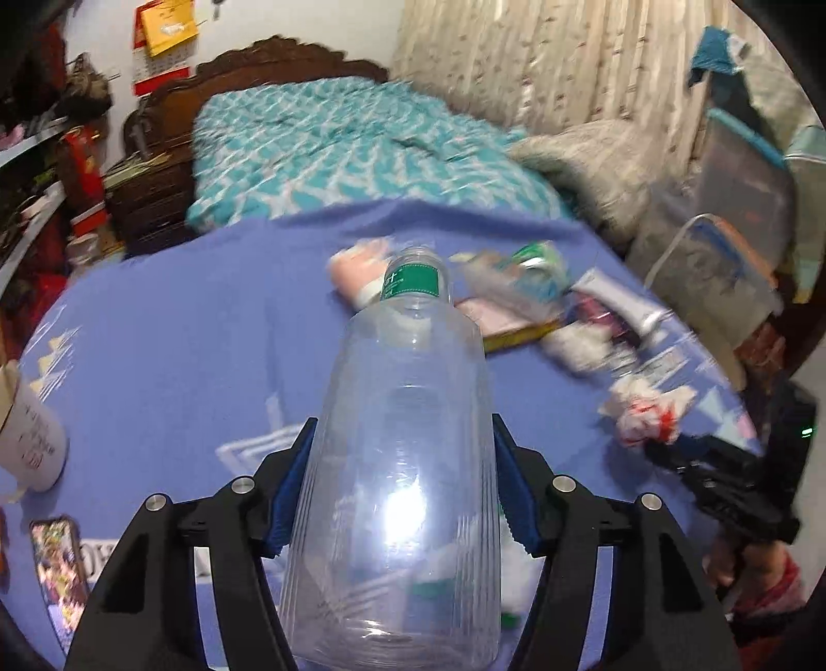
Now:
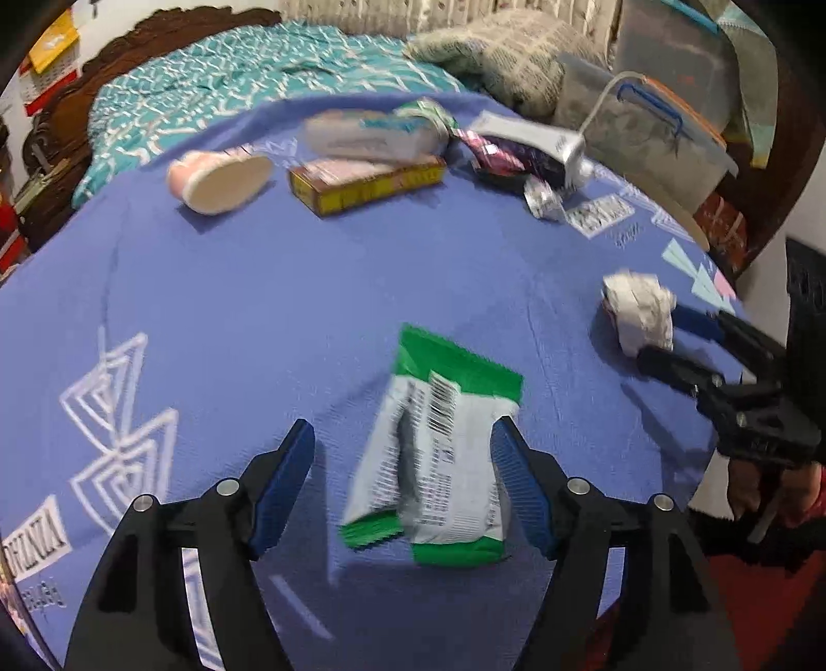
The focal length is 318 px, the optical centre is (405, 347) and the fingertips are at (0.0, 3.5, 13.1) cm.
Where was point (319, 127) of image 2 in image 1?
[478, 269]
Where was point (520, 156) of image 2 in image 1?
[613, 318]
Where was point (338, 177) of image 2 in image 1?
[493, 327]
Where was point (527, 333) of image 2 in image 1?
[599, 462]
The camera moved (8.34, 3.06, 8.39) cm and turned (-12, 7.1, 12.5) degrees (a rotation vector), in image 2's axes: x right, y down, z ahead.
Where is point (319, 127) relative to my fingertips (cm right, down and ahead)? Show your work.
Match in image 1: (478, 269)
Lens distortion: too large to triangulate
Depth ≈ 20.7 cm
Right of the camera ≈ -7.0 cm
Down from the camera ≈ -18.0 cm
Offset = (right, down, depth) - fingertips = (-7.0, -18.0, 20.7) - (0.0, 3.5, 13.1) = (-7.0, -21.5, 7.6) cm
If I closed now, would that point be between the fingertips? no
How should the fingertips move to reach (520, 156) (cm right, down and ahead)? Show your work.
Match in image 1: (613, 318)
Lens distortion: too large to triangulate
Depth ≈ 24.3 cm
Right of the camera ≈ 10.7 cm
Down from the camera ≈ -17.8 cm
Offset = (right, down, depth) - fingertips = (10.7, -17.8, 24.3) - (0.0, 3.5, 13.1) = (10.7, -21.3, 11.2) cm
If I closed now, would that point be between the fingertips? no
